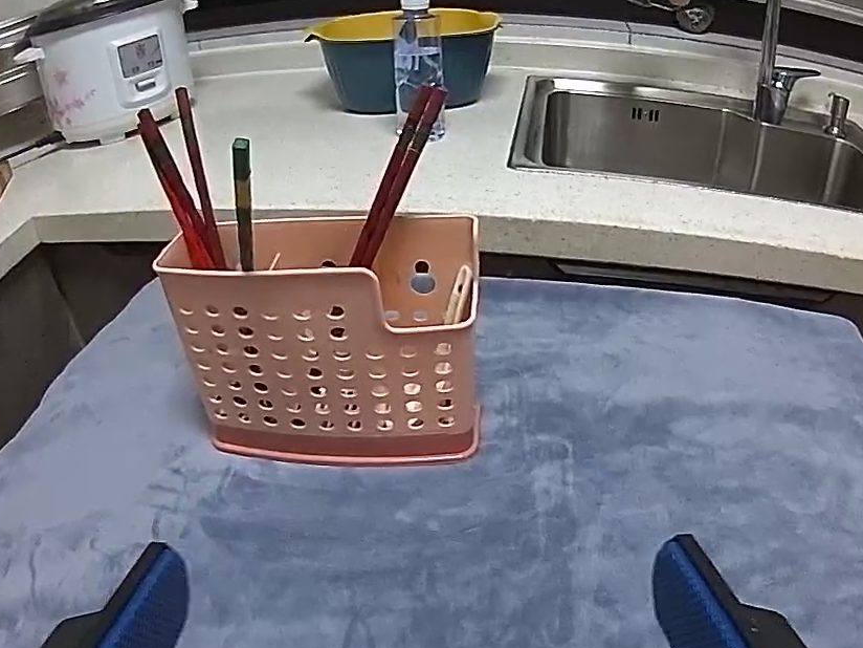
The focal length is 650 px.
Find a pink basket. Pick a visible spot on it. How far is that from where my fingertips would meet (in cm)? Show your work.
Where the fingertips would meet: pixel (429, 556), depth ≈ 12.9 cm
Pink basket: pixel (311, 360), depth ≈ 36.8 cm
Ahead = object depth − fingertip depth = 36.8 − 12.9 = 23.9 cm
Right of the fingertips ≈ -6.5 cm
Down from the fingertips ≈ -4.6 cm
Straight-line distance = √(ahead² + right² + down²) = √(23.9² + (-6.5)² + (-4.6)²) = 25.2 cm
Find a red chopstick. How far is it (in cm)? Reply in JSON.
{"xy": [171, 180], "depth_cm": 36.9}
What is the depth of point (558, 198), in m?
0.60
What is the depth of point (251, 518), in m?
0.38
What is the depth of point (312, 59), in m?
1.06
